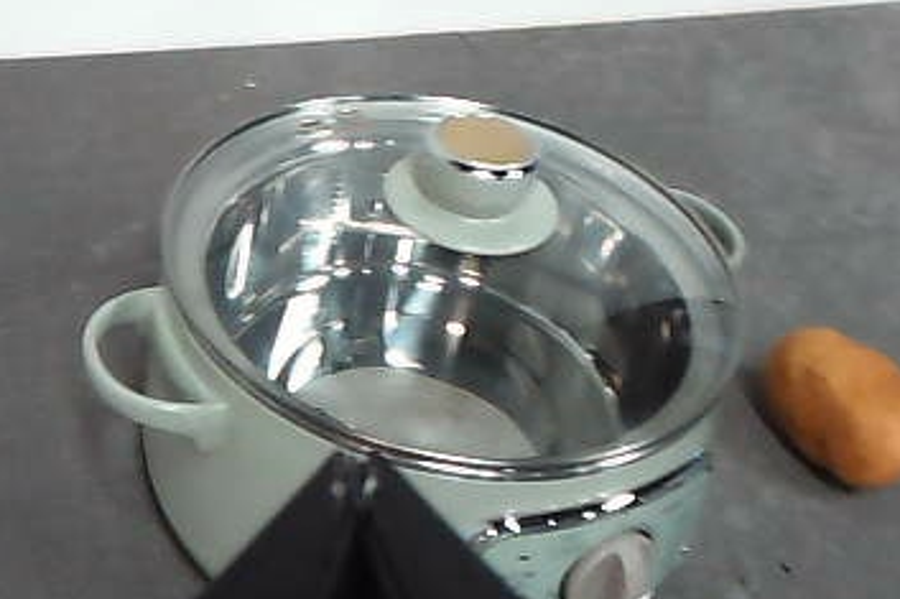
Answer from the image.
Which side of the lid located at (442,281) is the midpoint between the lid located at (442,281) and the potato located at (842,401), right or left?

right

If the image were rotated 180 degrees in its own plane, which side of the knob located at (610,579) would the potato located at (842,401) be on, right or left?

left

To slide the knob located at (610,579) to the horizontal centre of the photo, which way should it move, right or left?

left

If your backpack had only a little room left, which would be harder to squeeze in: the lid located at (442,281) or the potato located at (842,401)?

the lid

